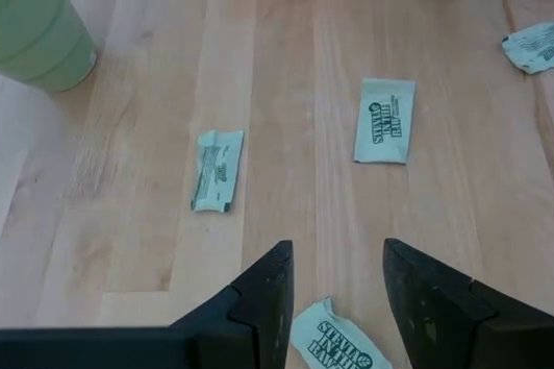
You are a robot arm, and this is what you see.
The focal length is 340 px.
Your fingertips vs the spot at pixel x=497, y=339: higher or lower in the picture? In the picture, the fingertips appear higher than the spot at pixel x=497, y=339.
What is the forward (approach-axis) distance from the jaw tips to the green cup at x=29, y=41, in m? 0.158 metres forward.
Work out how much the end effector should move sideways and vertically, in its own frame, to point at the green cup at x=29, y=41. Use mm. Move 203 millimetres left and 74 millimetres up.
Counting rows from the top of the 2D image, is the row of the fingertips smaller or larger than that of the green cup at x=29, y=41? The row number is larger for the fingertips.
